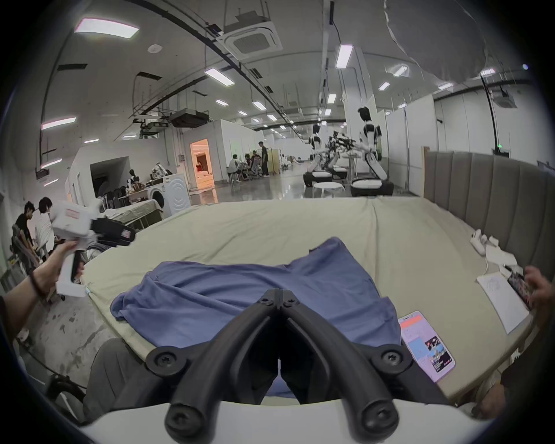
<question>Depth to the spot at [297, 213], please. In mm, please.</question>
<answer>862</answer>
<question>Next: the spot at [283, 146] or the spot at [386, 264], which is closer to the camera?</question>
<answer>spot at [386, 264]</answer>
<question>How far into the scene is the spot at [224, 313], counting from the camera, in mm?</question>
<answer>294</answer>
<question>Guess how far the spot at [246, 126] is from the lens. In mm, please.</question>
<answer>7508</answer>
<question>Compute the depth of the spot at [233, 127] in camera coordinates. In mm, please.</question>
<answer>7242</answer>
<question>I want to know how far the spot at [388, 278] is from the camera. In mm, please.</question>
<answer>321</answer>
